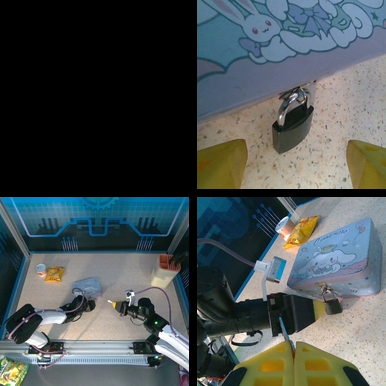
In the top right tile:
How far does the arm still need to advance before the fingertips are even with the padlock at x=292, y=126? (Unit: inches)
0.6 inches.
